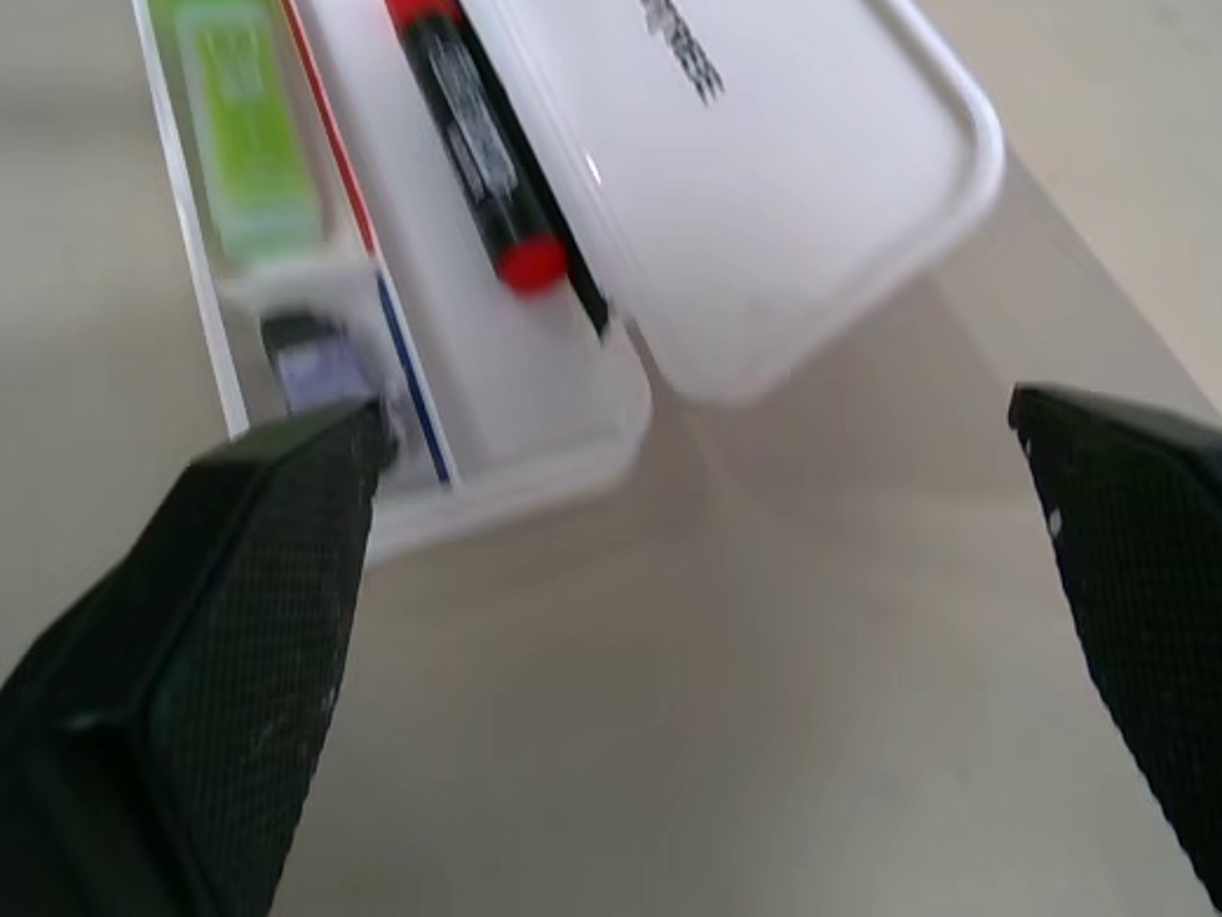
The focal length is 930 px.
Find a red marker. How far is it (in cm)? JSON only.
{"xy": [528, 254], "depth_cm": 21.5}
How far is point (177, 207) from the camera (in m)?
0.22
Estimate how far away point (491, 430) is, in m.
0.20
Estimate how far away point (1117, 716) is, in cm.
8.2
